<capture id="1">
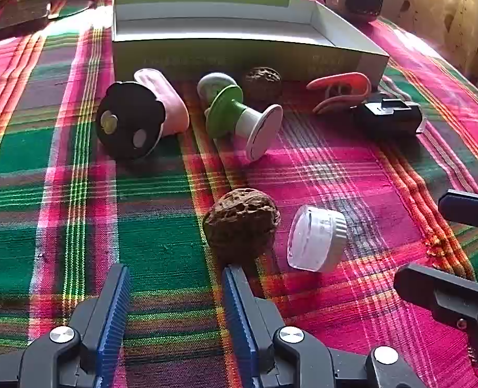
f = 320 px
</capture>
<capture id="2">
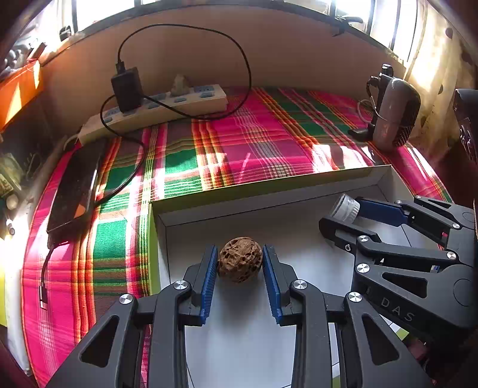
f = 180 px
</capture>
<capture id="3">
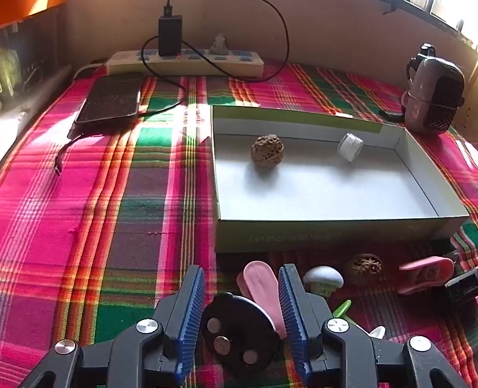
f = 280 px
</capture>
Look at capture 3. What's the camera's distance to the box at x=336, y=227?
179 mm.
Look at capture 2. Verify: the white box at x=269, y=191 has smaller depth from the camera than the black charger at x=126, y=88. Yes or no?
Yes.
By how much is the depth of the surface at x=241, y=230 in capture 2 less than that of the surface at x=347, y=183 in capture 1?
40 mm.
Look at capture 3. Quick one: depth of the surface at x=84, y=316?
141 mm.
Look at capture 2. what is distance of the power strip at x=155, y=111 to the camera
226 mm.
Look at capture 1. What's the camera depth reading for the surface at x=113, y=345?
80 mm.
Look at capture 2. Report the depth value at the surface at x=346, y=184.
158 mm.
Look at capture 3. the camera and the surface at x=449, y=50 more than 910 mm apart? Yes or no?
No.
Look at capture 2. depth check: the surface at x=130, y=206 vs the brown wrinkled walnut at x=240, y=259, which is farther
The surface at x=130, y=206.
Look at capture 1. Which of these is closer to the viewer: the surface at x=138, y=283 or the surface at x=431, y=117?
The surface at x=138, y=283.
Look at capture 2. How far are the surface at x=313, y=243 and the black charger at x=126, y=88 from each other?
313 mm.
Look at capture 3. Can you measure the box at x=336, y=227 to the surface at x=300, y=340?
117 mm.
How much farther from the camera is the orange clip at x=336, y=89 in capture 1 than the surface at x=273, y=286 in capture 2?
137 mm.
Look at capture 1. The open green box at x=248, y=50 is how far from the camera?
218 mm.
